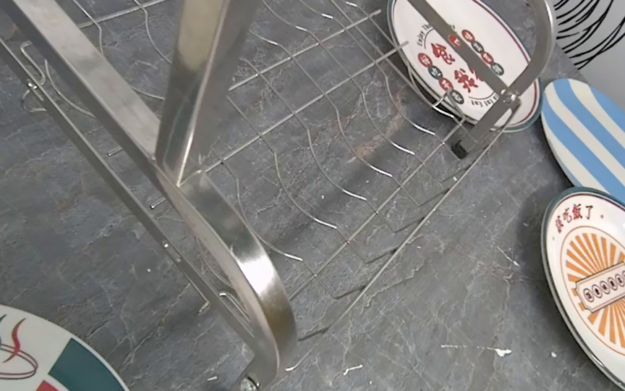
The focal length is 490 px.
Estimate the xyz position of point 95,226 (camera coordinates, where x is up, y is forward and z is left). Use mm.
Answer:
(-18, 303, 129)

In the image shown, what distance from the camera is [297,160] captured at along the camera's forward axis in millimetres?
385

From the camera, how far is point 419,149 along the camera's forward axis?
44.6cm

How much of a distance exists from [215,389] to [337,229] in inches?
5.48

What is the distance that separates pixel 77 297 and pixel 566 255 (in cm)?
41.2

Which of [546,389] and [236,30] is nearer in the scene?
[236,30]

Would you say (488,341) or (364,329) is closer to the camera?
(364,329)

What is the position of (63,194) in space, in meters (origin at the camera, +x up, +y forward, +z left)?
(0.000, 0.305, 0.148)

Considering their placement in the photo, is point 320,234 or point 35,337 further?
point 320,234

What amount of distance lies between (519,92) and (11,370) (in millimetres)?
384

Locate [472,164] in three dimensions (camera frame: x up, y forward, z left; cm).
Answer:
(2.7, 45.7, -15.4)

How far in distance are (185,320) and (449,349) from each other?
192mm

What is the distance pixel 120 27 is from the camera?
1.251 ft

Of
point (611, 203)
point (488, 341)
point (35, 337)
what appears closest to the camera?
point (35, 337)

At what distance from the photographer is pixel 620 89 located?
0.667m

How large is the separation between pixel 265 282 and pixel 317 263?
0.182 metres

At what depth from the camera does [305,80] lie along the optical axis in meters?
0.430

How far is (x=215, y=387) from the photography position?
0.284 m

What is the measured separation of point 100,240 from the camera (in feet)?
0.983

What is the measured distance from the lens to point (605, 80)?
679 millimetres

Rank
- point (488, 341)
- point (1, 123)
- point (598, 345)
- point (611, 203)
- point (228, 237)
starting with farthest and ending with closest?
point (611, 203)
point (598, 345)
point (488, 341)
point (1, 123)
point (228, 237)

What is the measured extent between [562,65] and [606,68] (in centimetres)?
9.8

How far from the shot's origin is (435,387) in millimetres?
334
